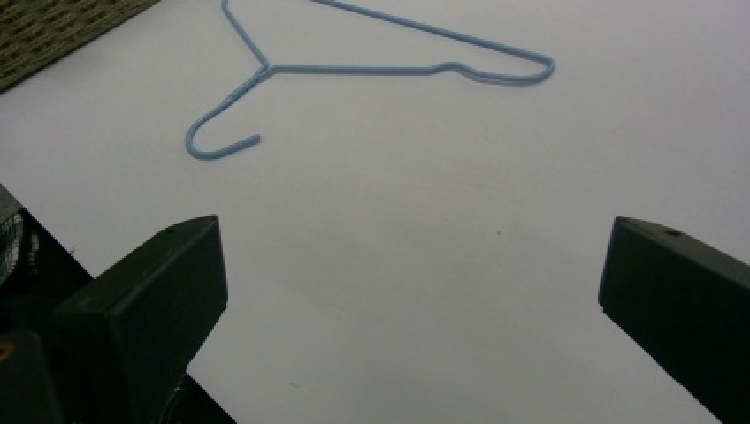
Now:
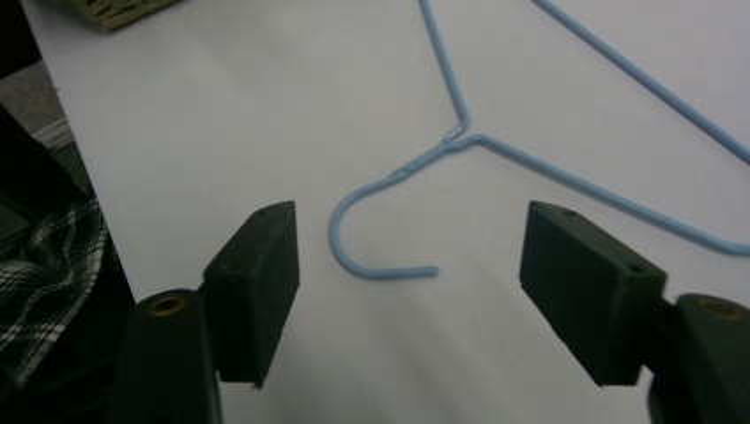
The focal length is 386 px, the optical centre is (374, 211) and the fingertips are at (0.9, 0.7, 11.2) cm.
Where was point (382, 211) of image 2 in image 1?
[221, 122]
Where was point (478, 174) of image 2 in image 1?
[281, 85]
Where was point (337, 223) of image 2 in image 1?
[191, 137]
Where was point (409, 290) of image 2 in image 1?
[245, 156]
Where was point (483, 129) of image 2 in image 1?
[279, 62]
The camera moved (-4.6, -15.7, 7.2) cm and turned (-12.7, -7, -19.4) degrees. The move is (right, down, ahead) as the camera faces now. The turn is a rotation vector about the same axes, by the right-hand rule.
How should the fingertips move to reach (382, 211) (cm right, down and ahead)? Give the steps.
Same point in image 1: (221, 122)
Lens distortion: small
Corrected for the turn = (221, 122) rotated by (12.7, 7, 19.4) degrees = (316, -10)
Parallax in y = -10 - 211 = -221 px
Pixels from centre = -10 - 211 = -221 px
Depth = (focal length * move down - pixels from centre * move ahead) / parallax = (386 * (-15.7) - (-221) * 7.2) / (-221) = (-6060.2 - (-1591.2)) / (-221) = -4469 / (-221) = 20.2 cm
Right of the camera = (x - centre x) * depth / focal length = (382 - 374) * 20.2 / 386 = 0.4 cm
Down from the camera = (y - centre y) * depth / focal length = (211 - 211) * 20.2 / 386 = 0.0 cm
Offset = (right, down, depth) - fingertips = (0.4, 0.0, 20.2) - (0.9, 0.7, 11.2) = (-0.5, -0.7, 9.0) cm
Between the fingers? no
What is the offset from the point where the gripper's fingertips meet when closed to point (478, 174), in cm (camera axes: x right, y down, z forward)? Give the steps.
Same point in image 1: (281, 85)
Lens distortion: small
Corrected for the turn = (281, 85) rotated by (12.7, 7, 19.4) degrees = (388, -34)
Parallax in y = -34 - 174 = -208 px
Pixels from centre = -34 - 211 = -245 px
Depth = (focal length * move down - pixels from centre * move ahead) / parallax = (386 * (-15.7) - (-245) * 7.2) / (-208) = (-6060.2 - (-1764)) / (-208) = -4296.2 / (-208) = 20.7 cm
Right of the camera = (x - centre x) * depth / focal length = (478 - 374) * 20.7 / 386 = 5.6 cm
Down from the camera = (y - centre y) * depth / focal length = (174 - 211) * 20.7 / 386 = -2.0 cm
Offset = (right, down, depth) - fingertips = (5.6, -2.0, 20.7) - (0.9, 0.7, 11.2) = (4.7, -2.7, 9.5) cm
Between the fingers? no
